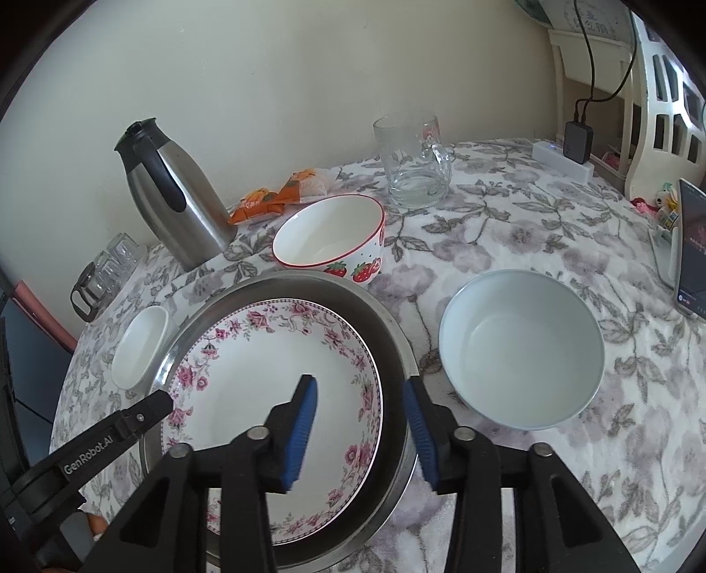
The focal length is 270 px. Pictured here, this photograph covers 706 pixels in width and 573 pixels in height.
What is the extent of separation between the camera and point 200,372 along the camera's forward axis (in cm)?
20.2

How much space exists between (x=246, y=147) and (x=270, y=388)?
0.500 meters

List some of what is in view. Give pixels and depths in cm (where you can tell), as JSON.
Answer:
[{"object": "glass mug", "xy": [413, 163]}, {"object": "pale blue round bowl", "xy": [521, 348], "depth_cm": 16.6}, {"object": "strawberry-patterned bowl", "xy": [331, 238], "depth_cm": 30.9}]

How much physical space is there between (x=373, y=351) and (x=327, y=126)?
482mm

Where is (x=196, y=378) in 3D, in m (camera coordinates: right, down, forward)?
(-0.139, 0.058, 0.199)

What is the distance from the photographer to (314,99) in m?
0.395

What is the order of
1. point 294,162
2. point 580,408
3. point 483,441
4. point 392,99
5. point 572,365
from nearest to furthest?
point 483,441 → point 580,408 → point 572,365 → point 392,99 → point 294,162

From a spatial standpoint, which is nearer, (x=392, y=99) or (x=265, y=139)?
(x=392, y=99)

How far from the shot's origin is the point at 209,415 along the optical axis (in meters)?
0.191

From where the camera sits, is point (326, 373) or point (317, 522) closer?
point (317, 522)

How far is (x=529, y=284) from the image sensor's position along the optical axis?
16.7 cm

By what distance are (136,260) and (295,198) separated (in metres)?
0.481

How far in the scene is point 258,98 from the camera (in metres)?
0.376

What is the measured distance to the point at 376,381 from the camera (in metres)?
0.149

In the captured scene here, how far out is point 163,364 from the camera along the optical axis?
7.88 inches

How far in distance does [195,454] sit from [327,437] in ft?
0.357

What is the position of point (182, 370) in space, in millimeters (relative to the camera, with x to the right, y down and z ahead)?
(-150, 51, 192)

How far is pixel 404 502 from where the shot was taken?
0.477ft
